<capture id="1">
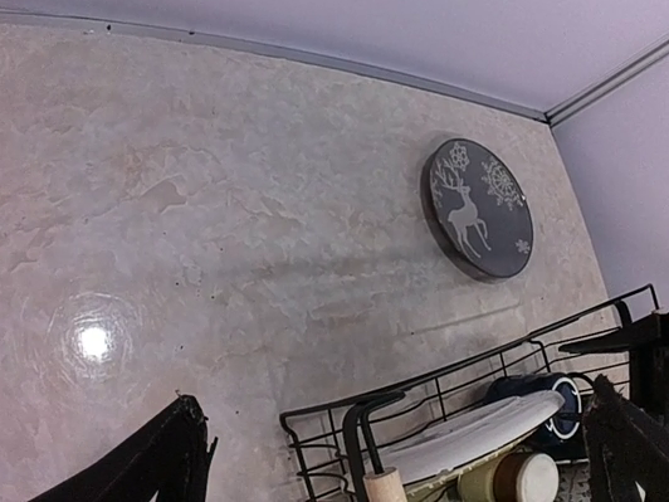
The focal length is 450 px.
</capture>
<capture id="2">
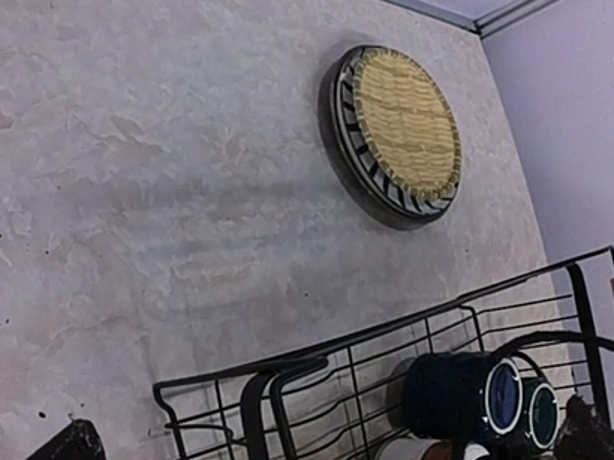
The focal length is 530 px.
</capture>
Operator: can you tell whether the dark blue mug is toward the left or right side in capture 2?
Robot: right
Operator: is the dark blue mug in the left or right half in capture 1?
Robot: right
